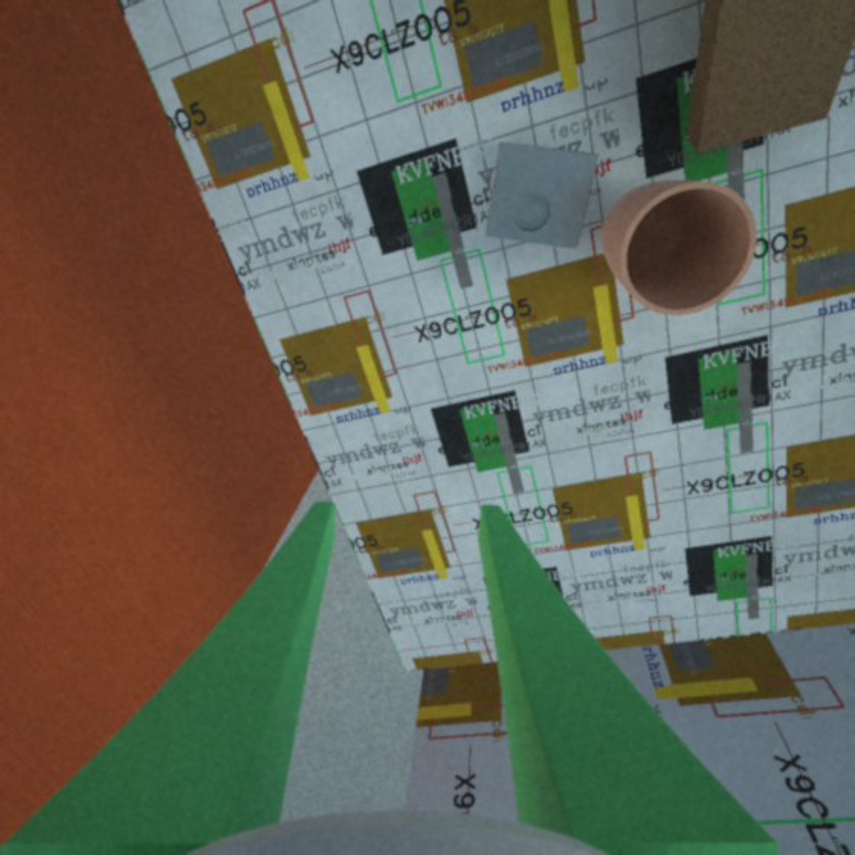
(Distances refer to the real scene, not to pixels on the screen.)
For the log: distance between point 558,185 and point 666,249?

8.6 centimetres

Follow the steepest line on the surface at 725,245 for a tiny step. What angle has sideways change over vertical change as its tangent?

1 degree

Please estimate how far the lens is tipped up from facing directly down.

28 degrees

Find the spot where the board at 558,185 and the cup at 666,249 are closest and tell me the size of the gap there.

1.3 centimetres

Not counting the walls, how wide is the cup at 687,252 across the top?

6.0 centimetres

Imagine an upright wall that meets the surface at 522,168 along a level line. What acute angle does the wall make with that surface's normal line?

0 degrees

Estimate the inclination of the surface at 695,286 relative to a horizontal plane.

89 degrees

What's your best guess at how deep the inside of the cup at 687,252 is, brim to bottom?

8.9 centimetres

